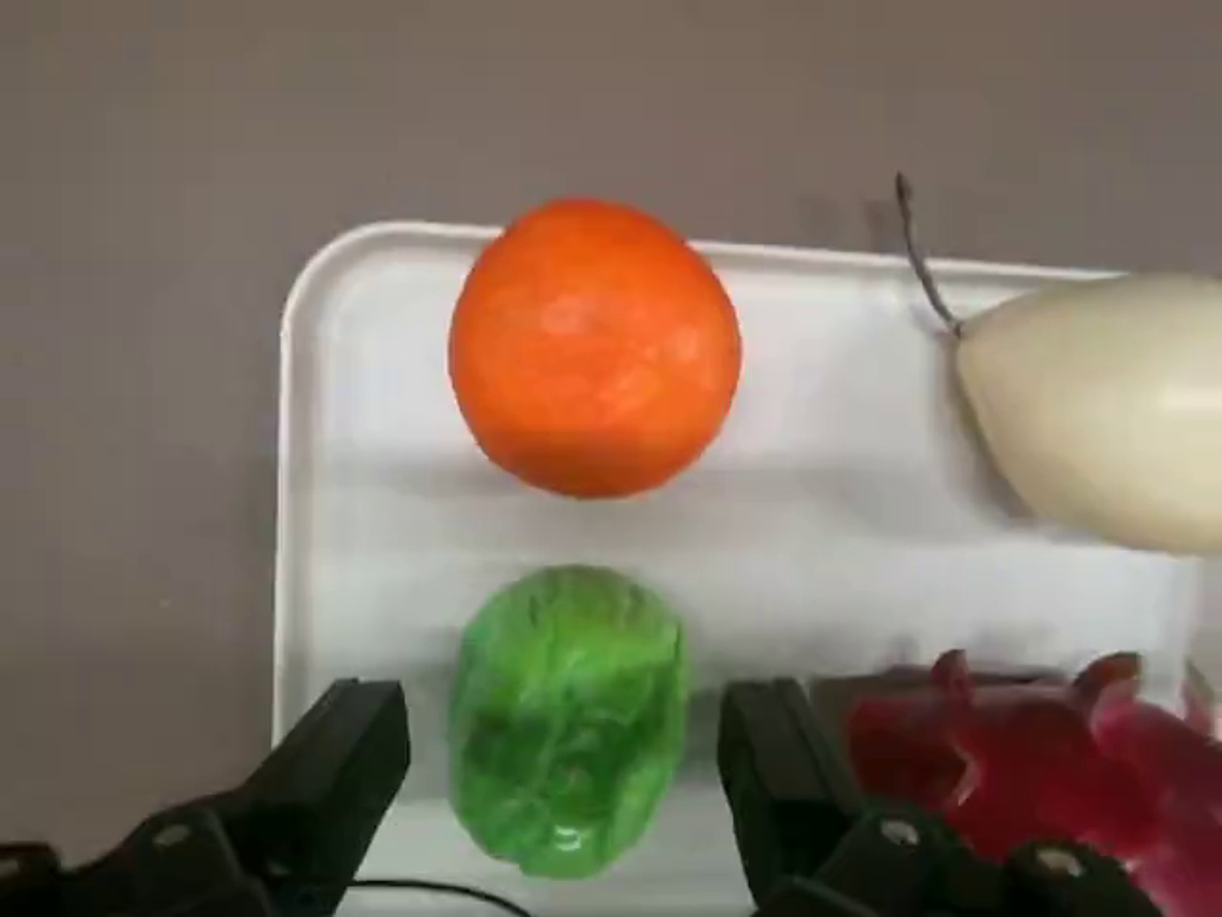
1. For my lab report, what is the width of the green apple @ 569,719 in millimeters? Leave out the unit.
60
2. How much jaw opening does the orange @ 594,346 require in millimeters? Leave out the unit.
68
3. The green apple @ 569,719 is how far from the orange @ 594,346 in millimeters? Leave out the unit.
84
